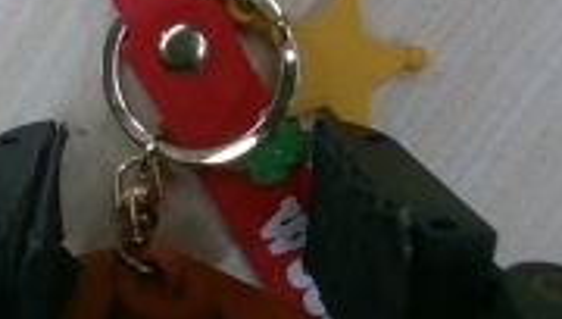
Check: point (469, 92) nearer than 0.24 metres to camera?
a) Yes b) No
a
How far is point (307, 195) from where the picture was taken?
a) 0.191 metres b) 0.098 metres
b
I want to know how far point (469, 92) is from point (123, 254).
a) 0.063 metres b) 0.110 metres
a
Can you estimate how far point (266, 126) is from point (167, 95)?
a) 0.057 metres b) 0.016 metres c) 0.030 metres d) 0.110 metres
b
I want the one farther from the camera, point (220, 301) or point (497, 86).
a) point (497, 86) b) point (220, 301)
a
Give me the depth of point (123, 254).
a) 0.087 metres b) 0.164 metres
a
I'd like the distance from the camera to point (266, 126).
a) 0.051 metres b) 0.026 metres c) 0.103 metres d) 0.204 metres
c
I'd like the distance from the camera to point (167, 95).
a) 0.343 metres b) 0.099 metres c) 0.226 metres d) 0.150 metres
b
